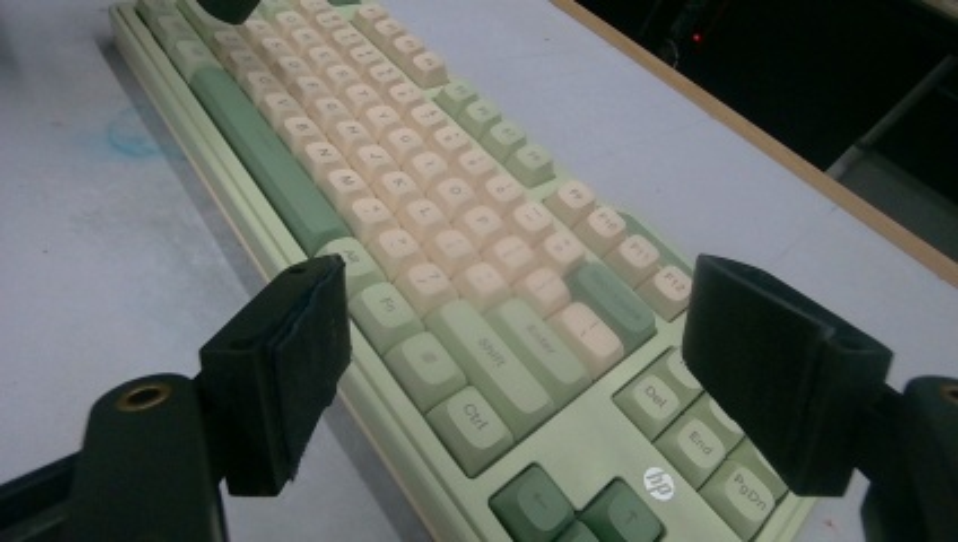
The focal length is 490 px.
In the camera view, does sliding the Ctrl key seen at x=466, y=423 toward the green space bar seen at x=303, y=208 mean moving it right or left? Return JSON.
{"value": "left"}
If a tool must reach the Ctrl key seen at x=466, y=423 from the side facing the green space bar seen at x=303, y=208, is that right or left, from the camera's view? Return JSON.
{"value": "left"}
